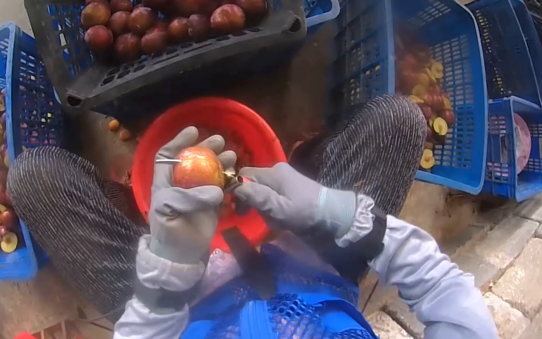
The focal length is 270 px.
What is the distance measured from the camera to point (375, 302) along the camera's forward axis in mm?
733

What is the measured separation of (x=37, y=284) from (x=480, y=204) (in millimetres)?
1846

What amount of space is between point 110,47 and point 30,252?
0.41m

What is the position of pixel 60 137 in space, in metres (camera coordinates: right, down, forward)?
(-0.533, -0.102, 0.537)

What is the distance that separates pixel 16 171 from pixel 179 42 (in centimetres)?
34.3

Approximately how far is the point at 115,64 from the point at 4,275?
1.652 feet

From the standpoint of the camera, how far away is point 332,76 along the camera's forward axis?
0.76 meters

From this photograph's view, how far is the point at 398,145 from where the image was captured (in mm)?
314

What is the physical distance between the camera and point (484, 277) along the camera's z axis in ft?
1.91

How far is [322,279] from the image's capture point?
13.97 inches

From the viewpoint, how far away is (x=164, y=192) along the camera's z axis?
22.5cm

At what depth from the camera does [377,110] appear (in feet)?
1.08

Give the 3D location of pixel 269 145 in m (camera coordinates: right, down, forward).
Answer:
(-0.003, -0.045, 0.509)

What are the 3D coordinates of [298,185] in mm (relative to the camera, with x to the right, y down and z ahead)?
(29, 16, 288)

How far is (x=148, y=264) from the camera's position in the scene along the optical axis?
22.5 cm

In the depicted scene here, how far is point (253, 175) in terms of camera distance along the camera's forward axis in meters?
0.28

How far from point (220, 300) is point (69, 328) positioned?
73.4cm
